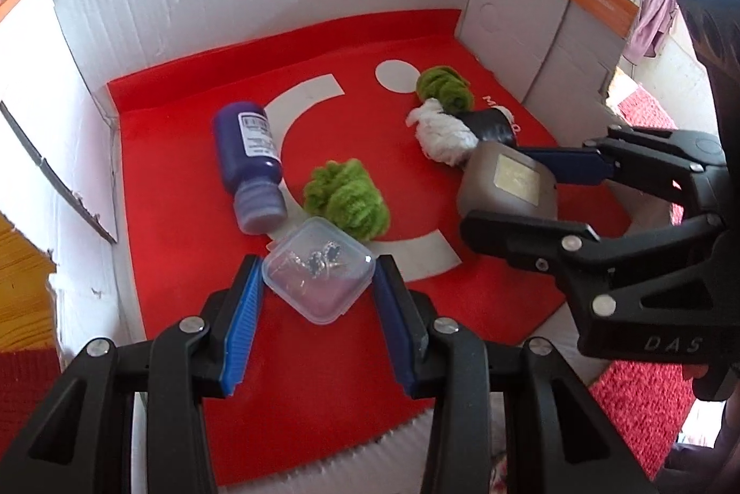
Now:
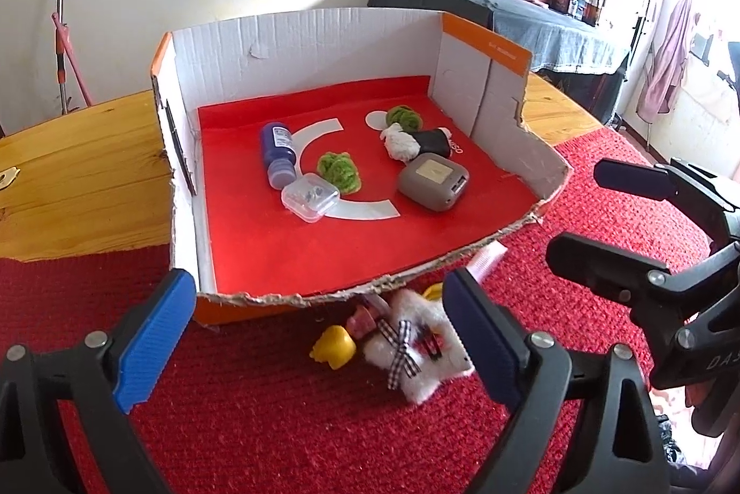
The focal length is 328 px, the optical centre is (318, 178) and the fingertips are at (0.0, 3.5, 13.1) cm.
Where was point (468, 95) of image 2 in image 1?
[522, 45]
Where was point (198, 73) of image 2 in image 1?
[97, 25]
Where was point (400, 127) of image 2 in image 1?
[439, 105]
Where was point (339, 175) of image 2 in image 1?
[354, 211]
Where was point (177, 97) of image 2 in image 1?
[68, 71]
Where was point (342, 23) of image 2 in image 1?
out of view
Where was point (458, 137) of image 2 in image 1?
[510, 106]
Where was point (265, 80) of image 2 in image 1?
[211, 22]
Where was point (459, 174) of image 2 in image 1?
[548, 181]
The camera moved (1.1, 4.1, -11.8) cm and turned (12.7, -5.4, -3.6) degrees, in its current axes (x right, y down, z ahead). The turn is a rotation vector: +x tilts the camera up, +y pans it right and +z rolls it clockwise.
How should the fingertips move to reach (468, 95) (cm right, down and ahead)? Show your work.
In image 1: (522, 45)
Lens distortion: too large to triangulate
Estimated depth: about 29.8 cm
Right of the camera: about 15.1 cm
Down from the camera: about -8.4 cm
From the fingertips = (right, down, depth) - fingertips = (15.1, -8.4, 29.8) - (0.0, 3.5, 13.1) = (15.1, -11.9, 16.7) cm
Would closing now pinch that exact spot? no
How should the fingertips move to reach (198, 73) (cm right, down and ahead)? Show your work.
In image 1: (97, 25)
Lens distortion: too large to triangulate
Estimated depth: about 27.1 cm
Right of the camera: about -10.7 cm
Down from the camera: about -9.5 cm
From the fingertips = (right, down, depth) - fingertips = (-10.7, -9.5, 27.1) - (0.0, 3.5, 13.1) = (-10.7, -13.0, 14.0) cm
Would closing now pinch that exact spot? no
